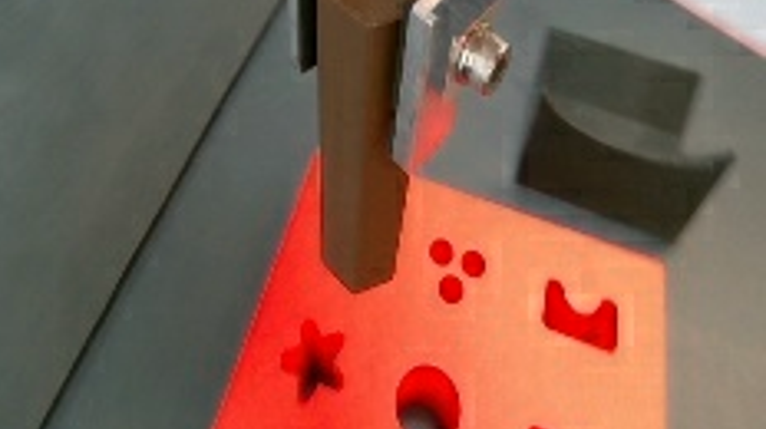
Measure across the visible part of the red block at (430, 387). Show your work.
Real span ≈ 24.0 cm
Edge pixels: (229, 387), (665, 387)
Span in the image = 665 - 229 = 436 px
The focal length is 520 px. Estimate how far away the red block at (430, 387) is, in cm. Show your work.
Distance from the camera = focal length · real span / span in the image = 520 · 24.0 / 436 = 28.6 cm
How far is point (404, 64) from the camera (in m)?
0.12
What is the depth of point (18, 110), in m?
0.32
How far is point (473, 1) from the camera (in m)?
0.11
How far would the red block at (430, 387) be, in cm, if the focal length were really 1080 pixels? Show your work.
Distance from the camera = focal length · real span / span in the image = 1080 · 24.0 / 436 = 59.4 cm
